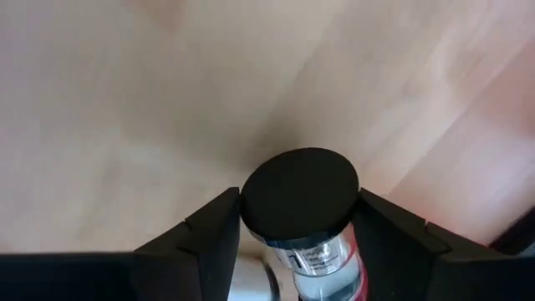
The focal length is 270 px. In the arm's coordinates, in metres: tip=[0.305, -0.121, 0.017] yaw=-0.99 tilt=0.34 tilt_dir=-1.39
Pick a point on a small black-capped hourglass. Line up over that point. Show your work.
Small black-capped hourglass: pixel (300, 196)
Going straight down, the gripper lands at: (295, 197)
Gap right in the image ~ -0.002 m
Gap up in the image ~ 0.006 m
Image right, in the arm's axes = (cos(yaw), sin(yaw)) = (cos(-0.99), sin(-0.99)) = (0.549, -0.836)
Image up, in the arm's axes = (-sin(yaw), cos(yaw)) = (0.836, 0.549)
Move = gap right * image right + gap up * image up = -0.002 * (0.549, -0.836) + 0.006 * (0.836, 0.549) = (0.004, 0.005) m
New position = tip + move = (0.305, -0.121) + (0.004, 0.005) = (0.309, -0.116) m
Distance to move = sqrt(0.004**2 + 0.005**2) = 0.006 m
Lined up before the move (within 0.02 m)? 0.006 < 0.02, so yes
